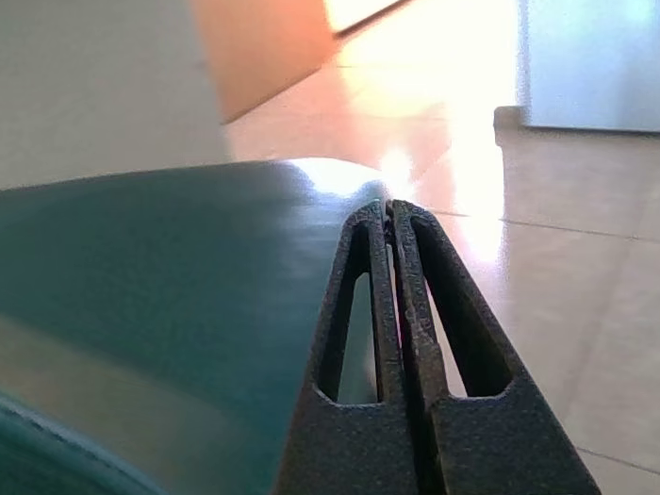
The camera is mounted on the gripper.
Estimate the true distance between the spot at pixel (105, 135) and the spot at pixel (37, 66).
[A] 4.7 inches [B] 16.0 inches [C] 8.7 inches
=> [A] 4.7 inches
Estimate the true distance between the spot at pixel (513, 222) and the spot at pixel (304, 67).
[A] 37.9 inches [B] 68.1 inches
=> [B] 68.1 inches
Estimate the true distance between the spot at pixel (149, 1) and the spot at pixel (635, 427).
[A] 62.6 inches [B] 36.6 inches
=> [B] 36.6 inches
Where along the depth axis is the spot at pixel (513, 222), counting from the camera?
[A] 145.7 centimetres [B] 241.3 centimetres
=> [A] 145.7 centimetres
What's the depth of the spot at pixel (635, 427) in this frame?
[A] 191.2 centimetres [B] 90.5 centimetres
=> [B] 90.5 centimetres
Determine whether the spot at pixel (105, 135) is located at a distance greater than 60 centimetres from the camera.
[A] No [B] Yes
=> [B] Yes
